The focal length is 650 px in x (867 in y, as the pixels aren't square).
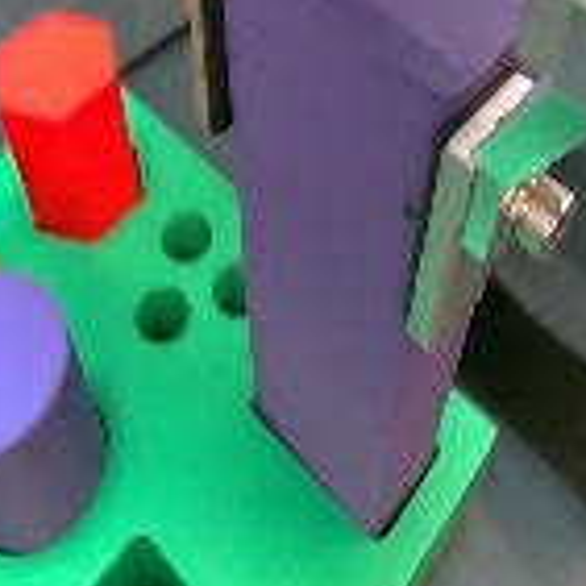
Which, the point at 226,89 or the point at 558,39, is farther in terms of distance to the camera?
the point at 226,89

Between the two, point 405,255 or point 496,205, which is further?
point 405,255

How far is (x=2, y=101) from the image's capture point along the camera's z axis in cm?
23.8

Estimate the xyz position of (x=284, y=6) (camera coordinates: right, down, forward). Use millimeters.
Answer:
(-2, -43, 132)

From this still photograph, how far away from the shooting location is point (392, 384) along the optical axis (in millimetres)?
165

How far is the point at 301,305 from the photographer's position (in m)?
0.182

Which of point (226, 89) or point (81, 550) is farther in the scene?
point (81, 550)

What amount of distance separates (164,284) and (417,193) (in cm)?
15.7

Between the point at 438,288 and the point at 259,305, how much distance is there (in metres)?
0.079

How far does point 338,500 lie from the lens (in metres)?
0.218

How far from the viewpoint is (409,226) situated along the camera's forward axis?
13.3 centimetres

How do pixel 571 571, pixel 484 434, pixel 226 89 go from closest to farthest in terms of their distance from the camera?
1. pixel 226 89
2. pixel 484 434
3. pixel 571 571

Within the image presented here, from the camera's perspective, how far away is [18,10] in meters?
0.364

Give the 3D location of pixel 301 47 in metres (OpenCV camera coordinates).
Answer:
(0.002, -0.037, 0.133)

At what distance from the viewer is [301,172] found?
153mm

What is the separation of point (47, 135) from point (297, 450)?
0.125 m

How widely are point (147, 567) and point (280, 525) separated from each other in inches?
2.03

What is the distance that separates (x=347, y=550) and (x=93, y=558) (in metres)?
0.083

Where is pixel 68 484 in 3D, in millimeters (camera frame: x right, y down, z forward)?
(-70, 45, 200)

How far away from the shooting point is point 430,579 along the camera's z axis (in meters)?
0.257

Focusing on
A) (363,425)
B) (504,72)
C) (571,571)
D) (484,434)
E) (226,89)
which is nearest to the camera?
(504,72)

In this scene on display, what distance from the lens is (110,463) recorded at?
0.740ft

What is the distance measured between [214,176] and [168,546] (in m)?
0.130
